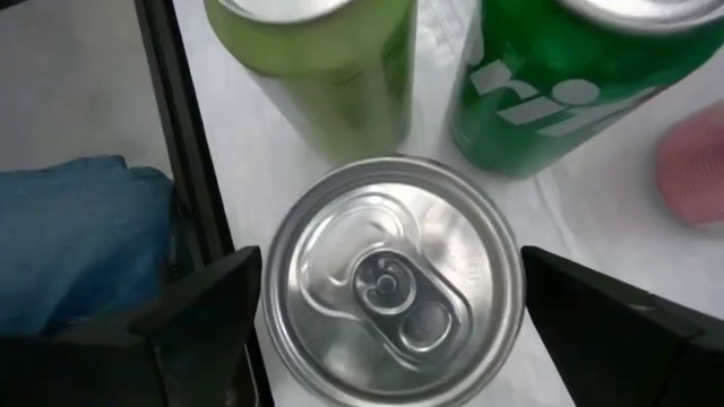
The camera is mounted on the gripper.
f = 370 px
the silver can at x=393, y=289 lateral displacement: Left by 0.3cm.
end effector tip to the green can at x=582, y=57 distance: 7.3cm.
